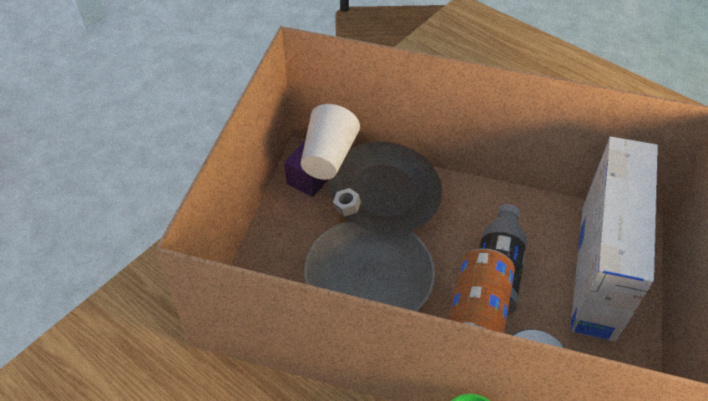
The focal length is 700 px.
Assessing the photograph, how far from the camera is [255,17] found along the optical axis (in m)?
2.890

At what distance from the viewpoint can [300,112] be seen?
1.107 metres

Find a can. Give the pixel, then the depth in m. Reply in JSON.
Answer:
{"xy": [483, 290], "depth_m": 0.823}

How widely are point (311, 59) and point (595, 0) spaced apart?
234.3cm

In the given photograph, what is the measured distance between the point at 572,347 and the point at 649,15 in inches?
95.13

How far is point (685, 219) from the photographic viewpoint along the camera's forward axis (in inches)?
37.24

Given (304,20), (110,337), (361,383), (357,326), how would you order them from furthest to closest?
(304,20) → (110,337) → (361,383) → (357,326)

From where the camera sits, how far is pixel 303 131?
114.0 centimetres

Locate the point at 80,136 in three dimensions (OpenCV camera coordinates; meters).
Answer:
(-0.957, -0.224, 2.459)

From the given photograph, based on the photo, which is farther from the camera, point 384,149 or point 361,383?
point 384,149

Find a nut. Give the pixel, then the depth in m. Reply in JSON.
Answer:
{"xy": [347, 207], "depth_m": 0.951}

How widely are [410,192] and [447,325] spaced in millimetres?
343

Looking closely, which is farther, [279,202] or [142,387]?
[279,202]

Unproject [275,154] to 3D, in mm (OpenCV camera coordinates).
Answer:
(-122, -71, 1090)

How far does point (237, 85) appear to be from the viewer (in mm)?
2632

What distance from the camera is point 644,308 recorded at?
37.74 inches

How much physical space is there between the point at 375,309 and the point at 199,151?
5.952ft

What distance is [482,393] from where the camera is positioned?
791 millimetres

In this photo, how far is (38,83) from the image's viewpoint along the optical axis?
8.630 feet
